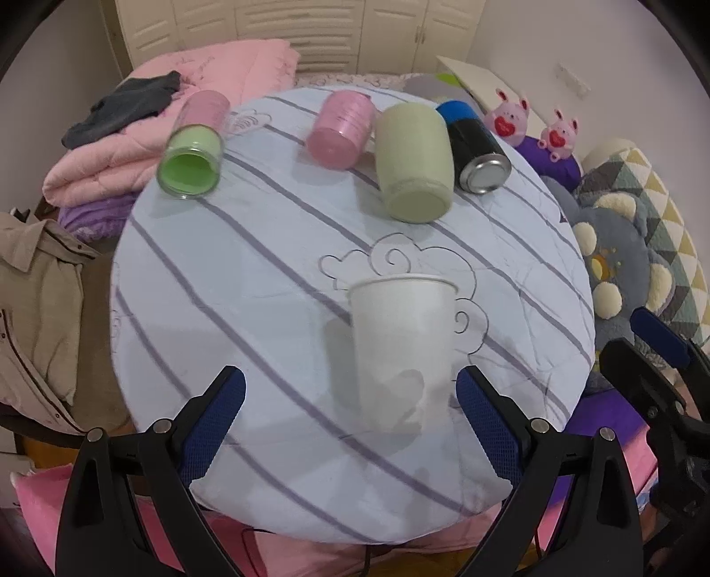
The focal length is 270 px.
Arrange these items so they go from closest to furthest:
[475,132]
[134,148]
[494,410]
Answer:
1. [494,410]
2. [475,132]
3. [134,148]

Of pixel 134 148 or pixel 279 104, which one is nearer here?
pixel 279 104

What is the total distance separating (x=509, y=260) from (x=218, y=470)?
0.32 metres

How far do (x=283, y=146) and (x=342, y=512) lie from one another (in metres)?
0.36

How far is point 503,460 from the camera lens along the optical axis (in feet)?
0.22

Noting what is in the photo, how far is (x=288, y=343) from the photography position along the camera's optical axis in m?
0.20

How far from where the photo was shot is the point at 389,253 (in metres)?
0.24

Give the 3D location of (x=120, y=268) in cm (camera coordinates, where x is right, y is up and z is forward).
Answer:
(-23.5, 2.4, 20.8)

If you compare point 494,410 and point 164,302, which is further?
point 164,302

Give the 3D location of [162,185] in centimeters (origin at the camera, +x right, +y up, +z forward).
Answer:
(-18.8, 10.8, 21.4)

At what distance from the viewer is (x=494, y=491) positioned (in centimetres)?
15.8

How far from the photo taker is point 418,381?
0.14 m

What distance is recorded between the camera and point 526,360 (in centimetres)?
20.5

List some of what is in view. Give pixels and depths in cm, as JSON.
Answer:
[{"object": "pink-and-green cup", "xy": [193, 156], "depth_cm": 20.9}, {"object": "pale green mug", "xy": [415, 164], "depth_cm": 20.6}, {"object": "pink cup", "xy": [341, 131], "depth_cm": 22.6}, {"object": "round striped table", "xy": [275, 284], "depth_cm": 21.5}]

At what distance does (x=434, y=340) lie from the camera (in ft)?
0.49

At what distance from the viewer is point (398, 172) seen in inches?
8.25

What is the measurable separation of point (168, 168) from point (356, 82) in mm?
1392

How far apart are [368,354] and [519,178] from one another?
0.33 metres
